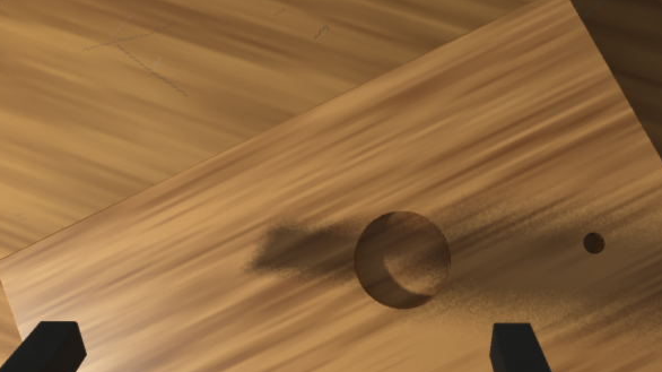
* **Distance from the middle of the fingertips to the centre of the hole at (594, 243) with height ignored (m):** 0.07 m
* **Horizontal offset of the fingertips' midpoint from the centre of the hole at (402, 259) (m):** 0.03 m
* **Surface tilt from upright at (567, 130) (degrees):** 90 deg
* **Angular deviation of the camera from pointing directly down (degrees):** 10 deg
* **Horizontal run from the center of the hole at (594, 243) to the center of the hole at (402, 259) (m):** 0.05 m
